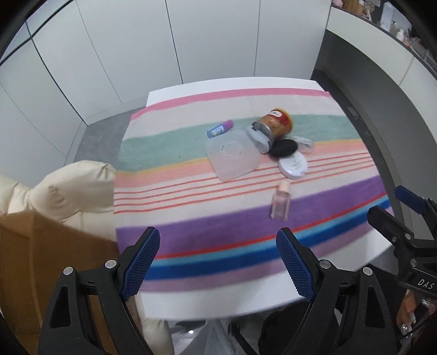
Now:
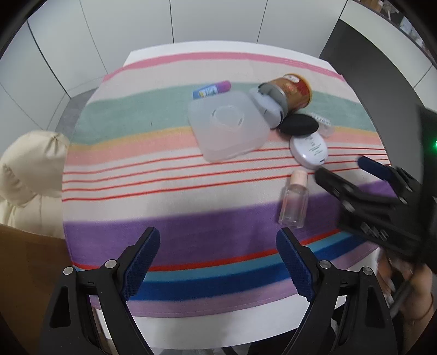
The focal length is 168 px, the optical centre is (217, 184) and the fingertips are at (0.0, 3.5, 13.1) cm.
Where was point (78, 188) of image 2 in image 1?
[128, 204]
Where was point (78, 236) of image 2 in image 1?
[128, 238]
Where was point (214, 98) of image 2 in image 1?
[222, 136]
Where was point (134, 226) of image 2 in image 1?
[173, 227]
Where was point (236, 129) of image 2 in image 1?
[238, 158]
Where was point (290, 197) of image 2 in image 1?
[278, 200]
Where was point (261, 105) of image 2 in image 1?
[254, 138]
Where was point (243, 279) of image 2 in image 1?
[250, 257]
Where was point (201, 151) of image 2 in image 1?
[216, 174]
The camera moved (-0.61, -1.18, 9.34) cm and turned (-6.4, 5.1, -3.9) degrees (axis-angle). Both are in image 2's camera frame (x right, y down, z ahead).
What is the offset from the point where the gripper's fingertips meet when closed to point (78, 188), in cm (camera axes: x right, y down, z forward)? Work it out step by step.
Same point in image 1: (128, 204)
Lens distortion: too large to triangulate
Depth by eye: about 15.6 cm
Right of the camera: about -17.2 cm
Down from the camera: about 0.5 cm
Offset = (right, down, depth) - fingertips = (-17.2, 0.5, 15.6) - (0.0, 3.5, 13.1) = (-17.2, -3.0, 2.5) cm
Between the fingers? no
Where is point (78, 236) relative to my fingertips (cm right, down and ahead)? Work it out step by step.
Same point in image 1: (128, 238)
Lens distortion: too large to triangulate
Depth by eye: about 14.1 cm
Right of the camera: about -16.4 cm
Down from the camera: about 6.2 cm
Offset = (right, down, depth) - fingertips = (-16.4, 6.2, 14.1) - (0.0, 3.5, 13.1) = (-16.4, 2.7, 1.0) cm
Between the fingers? no
